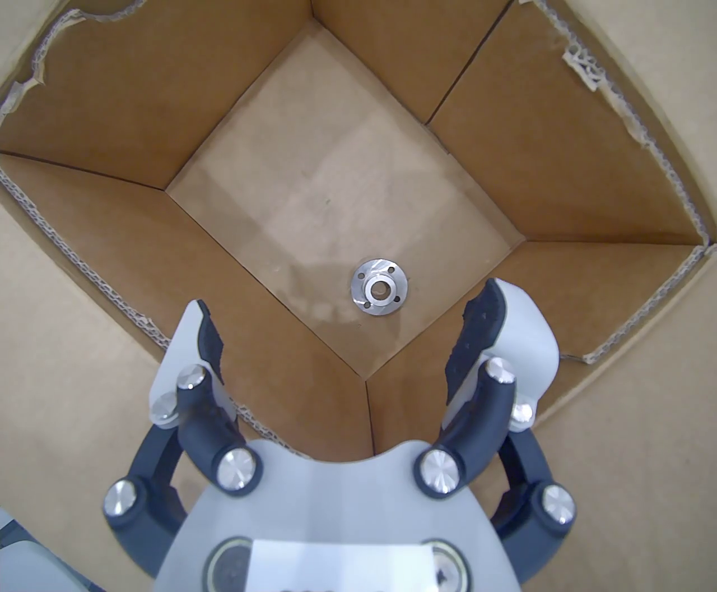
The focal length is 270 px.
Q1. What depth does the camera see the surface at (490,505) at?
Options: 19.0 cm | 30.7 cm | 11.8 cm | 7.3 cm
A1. 11.8 cm

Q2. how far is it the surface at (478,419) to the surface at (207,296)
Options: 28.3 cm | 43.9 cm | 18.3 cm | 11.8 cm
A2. 18.3 cm

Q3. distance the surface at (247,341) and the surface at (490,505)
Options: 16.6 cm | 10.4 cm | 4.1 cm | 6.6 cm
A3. 16.6 cm

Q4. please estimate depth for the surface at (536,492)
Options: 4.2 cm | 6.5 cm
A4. 6.5 cm

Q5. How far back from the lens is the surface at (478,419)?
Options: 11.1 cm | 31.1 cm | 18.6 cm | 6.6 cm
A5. 6.6 cm

